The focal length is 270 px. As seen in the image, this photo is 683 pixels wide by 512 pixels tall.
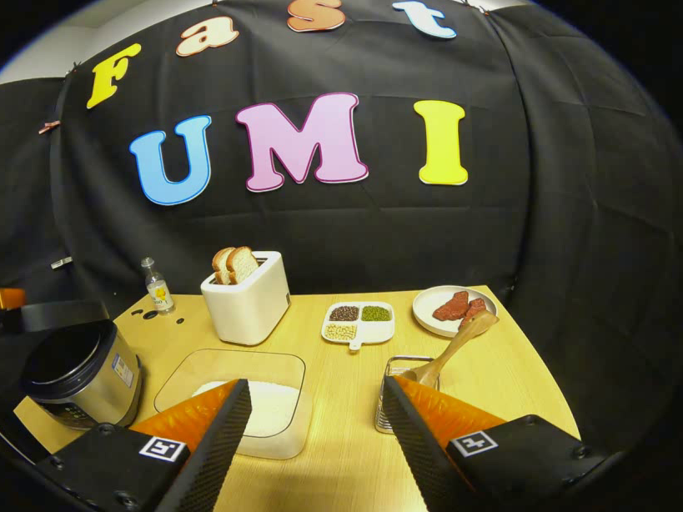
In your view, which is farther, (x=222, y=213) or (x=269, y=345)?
(x=222, y=213)

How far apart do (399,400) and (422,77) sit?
3.062 feet

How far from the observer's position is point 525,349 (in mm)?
431

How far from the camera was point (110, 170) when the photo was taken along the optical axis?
0.720 metres

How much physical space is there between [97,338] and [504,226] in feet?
3.748

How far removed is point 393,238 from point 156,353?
0.762m

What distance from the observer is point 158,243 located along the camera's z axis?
819 mm

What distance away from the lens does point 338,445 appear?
0.922 feet

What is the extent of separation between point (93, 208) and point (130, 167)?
0.325 meters

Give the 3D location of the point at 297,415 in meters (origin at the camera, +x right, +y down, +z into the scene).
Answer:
(-0.048, 0.216, 0.262)

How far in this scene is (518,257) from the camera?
0.829 m

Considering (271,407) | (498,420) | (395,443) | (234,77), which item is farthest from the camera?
(234,77)

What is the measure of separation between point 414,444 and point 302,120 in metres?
0.826

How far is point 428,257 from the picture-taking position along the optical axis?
32.67 inches

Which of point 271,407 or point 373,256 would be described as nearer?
point 271,407

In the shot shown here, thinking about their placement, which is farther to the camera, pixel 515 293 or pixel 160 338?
pixel 515 293

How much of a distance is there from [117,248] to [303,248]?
2.679 feet

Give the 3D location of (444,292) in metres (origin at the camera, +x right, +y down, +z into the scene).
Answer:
(0.282, 0.109, 0.685)

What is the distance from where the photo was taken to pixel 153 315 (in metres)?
0.687

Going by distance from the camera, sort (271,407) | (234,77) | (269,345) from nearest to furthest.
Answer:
(271,407), (269,345), (234,77)

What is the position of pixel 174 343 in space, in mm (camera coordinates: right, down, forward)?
(-417, 252, 543)

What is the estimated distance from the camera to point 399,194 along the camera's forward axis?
0.768 meters

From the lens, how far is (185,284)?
869 millimetres
